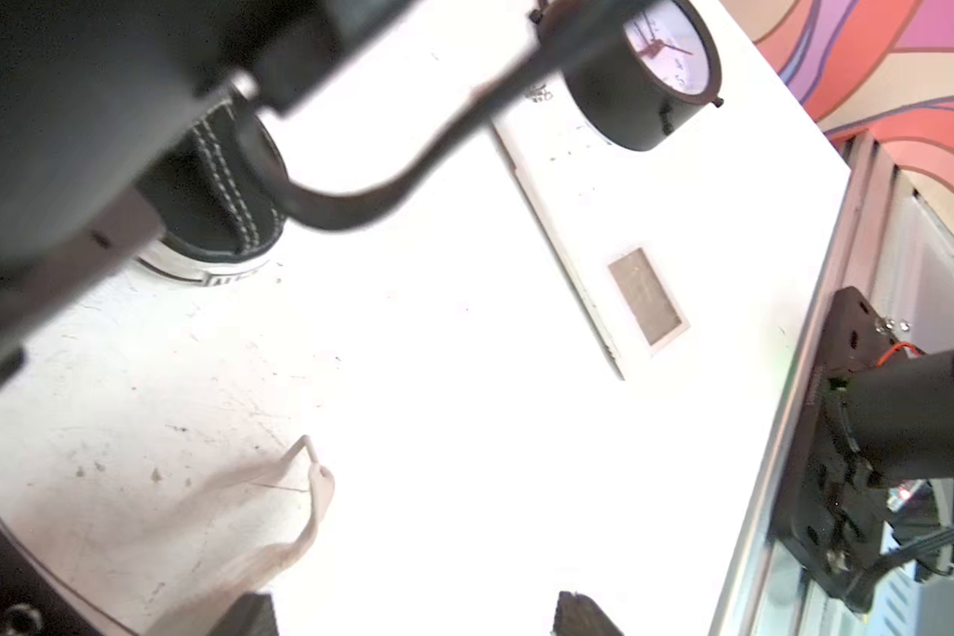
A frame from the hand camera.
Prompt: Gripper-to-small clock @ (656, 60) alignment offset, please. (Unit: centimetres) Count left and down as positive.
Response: -13.1, -8.8

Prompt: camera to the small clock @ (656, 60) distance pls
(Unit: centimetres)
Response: 27.1

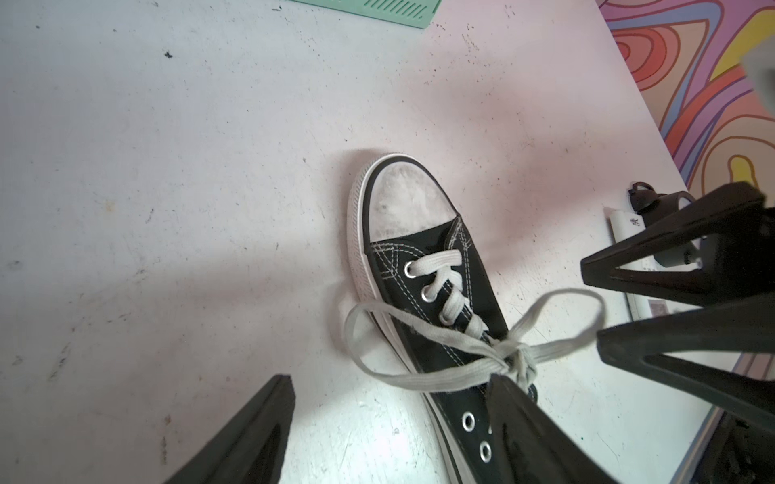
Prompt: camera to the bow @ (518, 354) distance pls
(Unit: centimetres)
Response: 14.8

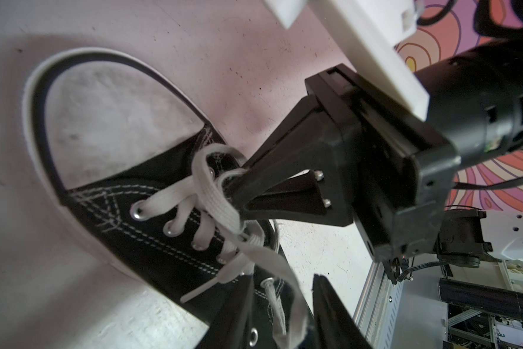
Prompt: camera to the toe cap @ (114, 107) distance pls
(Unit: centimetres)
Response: 8.7

